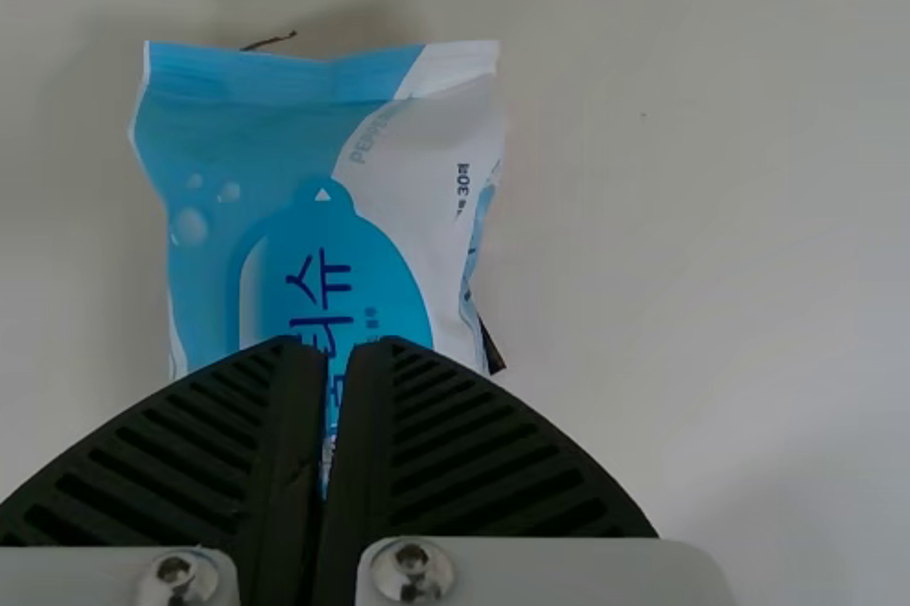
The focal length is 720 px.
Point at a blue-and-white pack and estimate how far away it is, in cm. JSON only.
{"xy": [323, 186], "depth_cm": 14.3}
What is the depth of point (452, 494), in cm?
8.6
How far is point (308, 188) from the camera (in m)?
0.14
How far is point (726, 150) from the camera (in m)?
0.20
